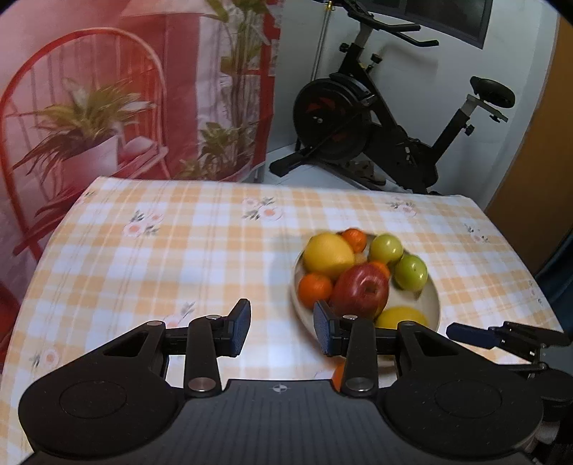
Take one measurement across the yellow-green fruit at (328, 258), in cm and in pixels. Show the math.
Real size ≈ 5.1 cm
Endpoints: (323, 274), (336, 234)
Size in the image = √((336 − 323)² + (274 − 234)²) = 42 px
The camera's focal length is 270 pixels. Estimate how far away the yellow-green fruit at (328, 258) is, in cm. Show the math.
Distance = focal length × real size / size in the image = 270 × 5.1 / 42 = 32.8 cm
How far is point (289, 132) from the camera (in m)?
1.59
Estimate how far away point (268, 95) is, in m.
0.89
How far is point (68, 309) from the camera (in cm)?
25.1
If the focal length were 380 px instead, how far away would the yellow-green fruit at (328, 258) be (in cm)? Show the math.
Distance = focal length × real size / size in the image = 380 × 5.1 / 42 = 46.1 cm
